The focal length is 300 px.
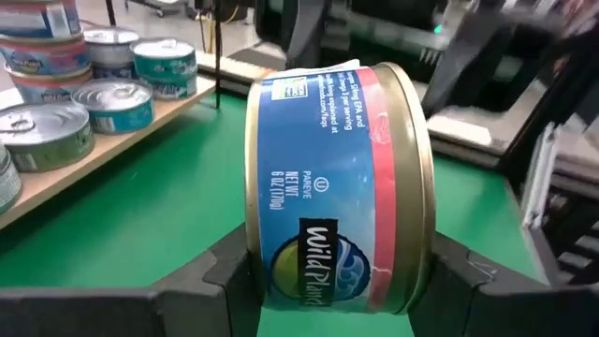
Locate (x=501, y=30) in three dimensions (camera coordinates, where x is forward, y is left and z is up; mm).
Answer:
(161, -107, 76)

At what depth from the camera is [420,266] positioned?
0.071 metres

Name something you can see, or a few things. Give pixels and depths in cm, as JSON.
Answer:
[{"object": "can", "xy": [338, 191], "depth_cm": 6.8}]

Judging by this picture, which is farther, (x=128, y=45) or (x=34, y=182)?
(x=128, y=45)

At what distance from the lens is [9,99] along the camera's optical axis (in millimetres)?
375

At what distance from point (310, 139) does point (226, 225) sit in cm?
28.1

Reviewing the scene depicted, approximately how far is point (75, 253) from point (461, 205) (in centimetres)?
45.7

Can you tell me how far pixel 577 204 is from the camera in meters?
0.473

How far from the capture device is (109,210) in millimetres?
321

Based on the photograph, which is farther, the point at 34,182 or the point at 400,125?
the point at 34,182

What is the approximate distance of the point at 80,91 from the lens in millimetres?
356

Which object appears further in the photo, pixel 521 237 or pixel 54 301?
pixel 521 237

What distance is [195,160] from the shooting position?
409 millimetres

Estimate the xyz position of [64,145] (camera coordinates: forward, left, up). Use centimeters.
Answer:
(28.8, 22.9, 2.5)

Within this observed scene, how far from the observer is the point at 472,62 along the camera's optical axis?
16.1 cm

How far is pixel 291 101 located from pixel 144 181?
34.5 cm

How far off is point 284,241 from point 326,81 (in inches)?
1.66

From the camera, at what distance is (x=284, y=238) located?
0.070 metres
